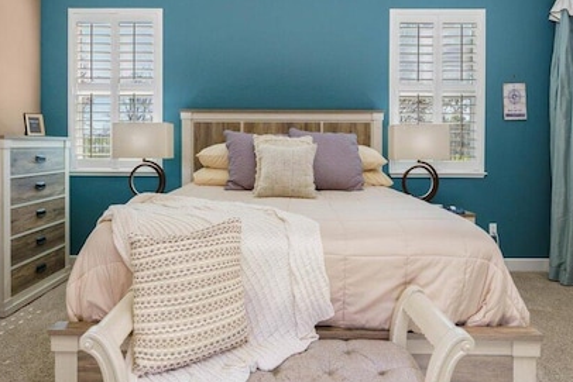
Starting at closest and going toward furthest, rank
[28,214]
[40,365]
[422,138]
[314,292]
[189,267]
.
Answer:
[189,267] → [314,292] → [40,365] → [28,214] → [422,138]

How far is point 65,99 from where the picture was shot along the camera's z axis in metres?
4.53

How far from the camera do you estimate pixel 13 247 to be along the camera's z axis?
333 centimetres

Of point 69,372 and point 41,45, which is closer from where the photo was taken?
point 69,372

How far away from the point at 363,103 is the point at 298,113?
2.05 ft

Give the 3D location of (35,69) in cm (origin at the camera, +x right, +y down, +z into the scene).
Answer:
(-221, -107, 441)

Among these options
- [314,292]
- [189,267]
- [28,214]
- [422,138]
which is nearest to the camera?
[189,267]

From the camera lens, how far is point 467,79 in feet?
15.9

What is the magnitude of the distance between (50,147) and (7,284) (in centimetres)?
108

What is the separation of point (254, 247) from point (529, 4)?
401 cm

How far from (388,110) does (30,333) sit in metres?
3.35

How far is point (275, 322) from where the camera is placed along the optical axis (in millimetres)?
1986

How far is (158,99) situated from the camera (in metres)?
4.59

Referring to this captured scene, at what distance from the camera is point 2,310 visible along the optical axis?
3201mm

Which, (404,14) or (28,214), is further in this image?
(404,14)

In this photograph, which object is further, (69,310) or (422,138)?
(422,138)

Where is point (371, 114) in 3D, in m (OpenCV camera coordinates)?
(0.71, -0.65, 4.61)

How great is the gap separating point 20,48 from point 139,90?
1041 mm

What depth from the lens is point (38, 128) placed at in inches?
168

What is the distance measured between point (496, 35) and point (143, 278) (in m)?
4.20

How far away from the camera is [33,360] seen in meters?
2.61

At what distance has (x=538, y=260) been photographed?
495cm

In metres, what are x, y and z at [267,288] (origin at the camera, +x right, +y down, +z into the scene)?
(-0.08, 0.36, 2.01)
